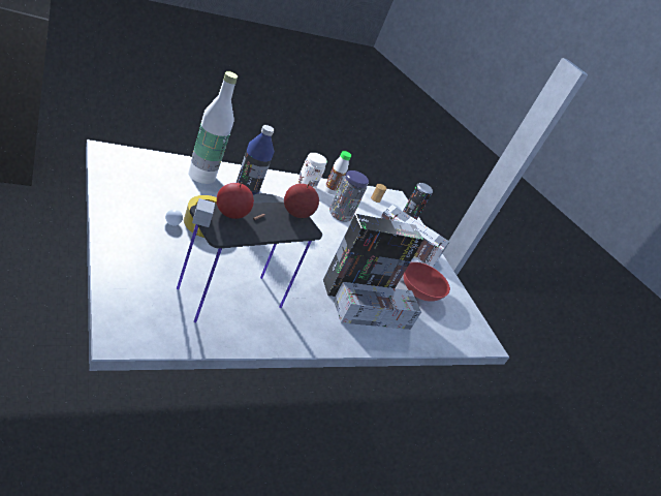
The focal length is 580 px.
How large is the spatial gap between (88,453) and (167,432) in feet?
0.750

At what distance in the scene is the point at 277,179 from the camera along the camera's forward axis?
1736mm

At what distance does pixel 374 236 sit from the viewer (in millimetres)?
1307

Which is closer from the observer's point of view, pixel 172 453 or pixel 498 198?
pixel 172 453

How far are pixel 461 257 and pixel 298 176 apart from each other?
1.329 meters

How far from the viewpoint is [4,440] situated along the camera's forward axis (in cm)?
161.3

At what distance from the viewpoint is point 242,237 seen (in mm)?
1096

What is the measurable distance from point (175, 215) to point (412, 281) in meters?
0.641

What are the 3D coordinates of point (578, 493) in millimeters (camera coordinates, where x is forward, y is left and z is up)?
(2224, -966, -954)

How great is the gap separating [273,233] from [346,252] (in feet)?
0.817

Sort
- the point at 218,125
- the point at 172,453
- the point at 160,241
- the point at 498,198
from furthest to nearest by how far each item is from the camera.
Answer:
the point at 498,198
the point at 172,453
the point at 218,125
the point at 160,241

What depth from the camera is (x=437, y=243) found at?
5.391 feet

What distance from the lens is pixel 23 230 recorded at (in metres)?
2.232

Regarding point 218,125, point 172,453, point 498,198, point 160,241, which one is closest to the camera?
point 160,241

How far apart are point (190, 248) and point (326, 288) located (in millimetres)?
373

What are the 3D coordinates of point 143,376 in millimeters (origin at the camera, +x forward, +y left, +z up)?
(1926, 610, -419)

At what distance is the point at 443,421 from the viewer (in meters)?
2.261

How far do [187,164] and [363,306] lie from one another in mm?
659

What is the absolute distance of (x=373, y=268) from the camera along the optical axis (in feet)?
4.506

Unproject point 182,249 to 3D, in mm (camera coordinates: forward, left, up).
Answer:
(1338, 336, -3)

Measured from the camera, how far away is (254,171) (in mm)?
1557
